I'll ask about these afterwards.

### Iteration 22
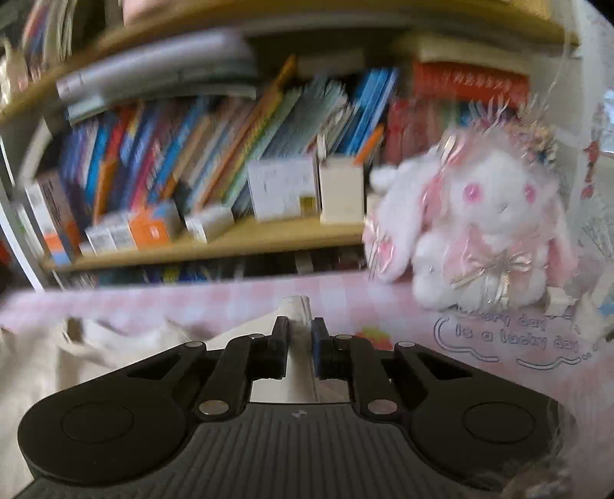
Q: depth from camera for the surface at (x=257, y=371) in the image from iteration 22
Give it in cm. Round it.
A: 9

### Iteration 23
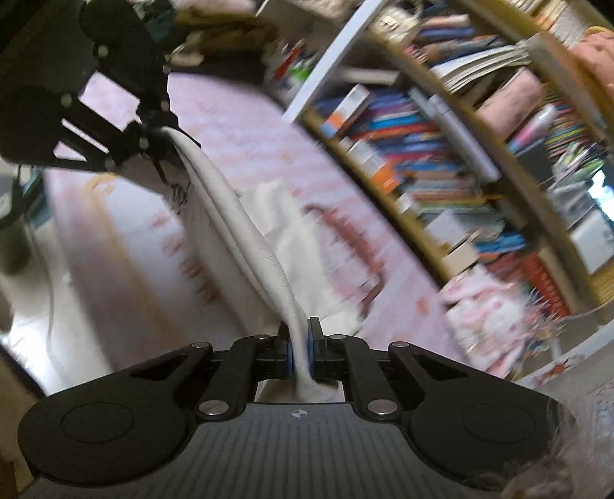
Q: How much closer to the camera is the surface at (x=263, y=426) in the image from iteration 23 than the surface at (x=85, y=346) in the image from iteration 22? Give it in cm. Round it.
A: 20
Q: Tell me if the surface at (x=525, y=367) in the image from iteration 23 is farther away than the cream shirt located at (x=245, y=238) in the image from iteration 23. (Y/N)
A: Y
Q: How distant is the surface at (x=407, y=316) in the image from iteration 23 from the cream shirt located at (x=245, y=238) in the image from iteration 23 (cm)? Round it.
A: 42
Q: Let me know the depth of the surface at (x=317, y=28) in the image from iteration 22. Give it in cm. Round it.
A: 29
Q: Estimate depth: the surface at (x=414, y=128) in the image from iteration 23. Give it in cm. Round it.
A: 61
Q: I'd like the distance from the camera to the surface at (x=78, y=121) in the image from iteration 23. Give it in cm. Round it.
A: 10
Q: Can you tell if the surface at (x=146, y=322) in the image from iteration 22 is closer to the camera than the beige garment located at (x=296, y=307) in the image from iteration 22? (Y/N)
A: N
